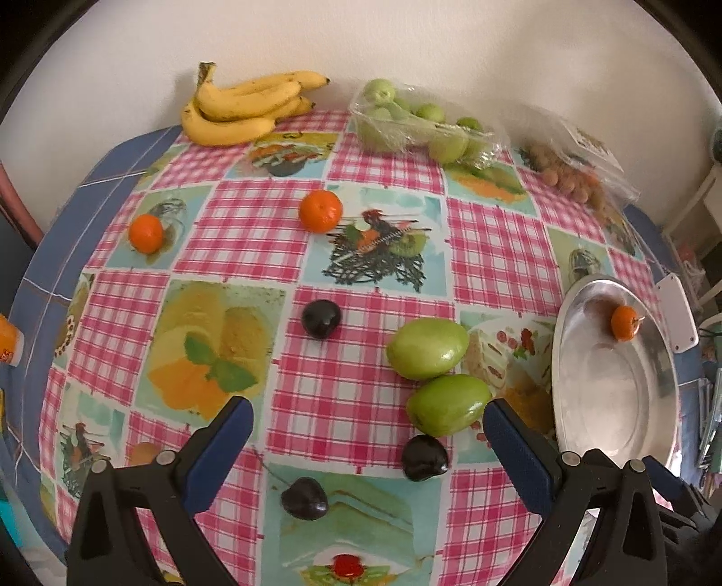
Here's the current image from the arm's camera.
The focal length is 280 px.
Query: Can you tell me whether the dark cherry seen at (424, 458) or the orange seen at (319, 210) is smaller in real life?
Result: The dark cherry
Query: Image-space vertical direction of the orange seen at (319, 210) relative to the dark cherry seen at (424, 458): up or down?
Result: Up
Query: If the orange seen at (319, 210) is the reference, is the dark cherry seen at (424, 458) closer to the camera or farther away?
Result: Closer
